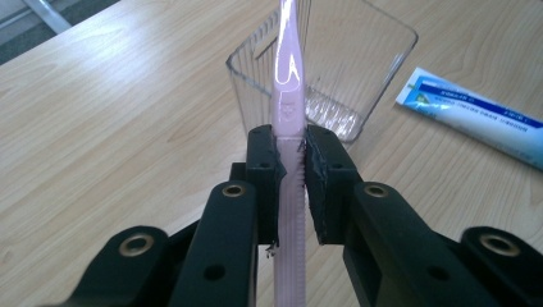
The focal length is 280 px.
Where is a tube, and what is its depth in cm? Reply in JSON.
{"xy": [473, 118], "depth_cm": 26.6}
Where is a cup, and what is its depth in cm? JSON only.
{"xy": [357, 70], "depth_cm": 24.9}
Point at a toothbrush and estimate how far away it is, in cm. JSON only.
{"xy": [287, 120], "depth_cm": 9.9}
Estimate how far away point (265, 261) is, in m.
0.227
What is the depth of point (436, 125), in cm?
28.6
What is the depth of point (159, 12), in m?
0.347
